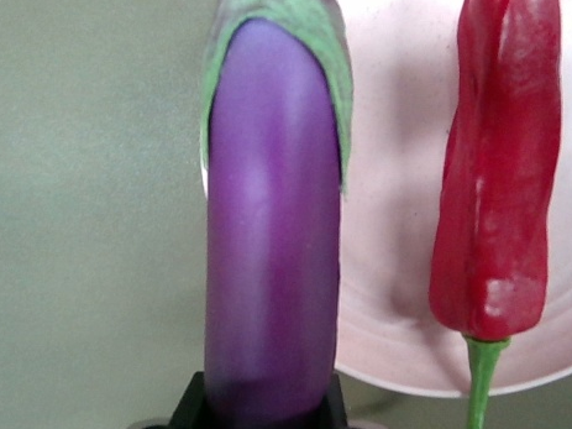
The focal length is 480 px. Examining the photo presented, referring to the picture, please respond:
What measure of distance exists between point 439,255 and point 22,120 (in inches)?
7.22

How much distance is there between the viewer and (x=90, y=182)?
0.701ft

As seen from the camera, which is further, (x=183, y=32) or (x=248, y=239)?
(x=183, y=32)

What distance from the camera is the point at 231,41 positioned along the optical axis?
0.11m

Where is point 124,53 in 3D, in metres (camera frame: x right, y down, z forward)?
(-0.067, -0.067, 0.203)

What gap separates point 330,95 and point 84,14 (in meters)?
0.14

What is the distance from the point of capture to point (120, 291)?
0.729ft

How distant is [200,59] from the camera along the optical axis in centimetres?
20.1

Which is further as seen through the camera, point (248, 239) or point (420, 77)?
point (420, 77)

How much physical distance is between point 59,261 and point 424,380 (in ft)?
0.56

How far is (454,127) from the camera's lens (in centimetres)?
18.8

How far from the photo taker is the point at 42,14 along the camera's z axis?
0.20 m

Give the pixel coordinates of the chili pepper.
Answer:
(503, 172)

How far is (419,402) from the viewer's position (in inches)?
8.81

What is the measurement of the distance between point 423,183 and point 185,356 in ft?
0.44

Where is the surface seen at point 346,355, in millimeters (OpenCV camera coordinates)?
(25, 58, 194)

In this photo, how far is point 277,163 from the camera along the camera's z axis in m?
0.11

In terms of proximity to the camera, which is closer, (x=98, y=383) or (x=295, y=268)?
(x=295, y=268)
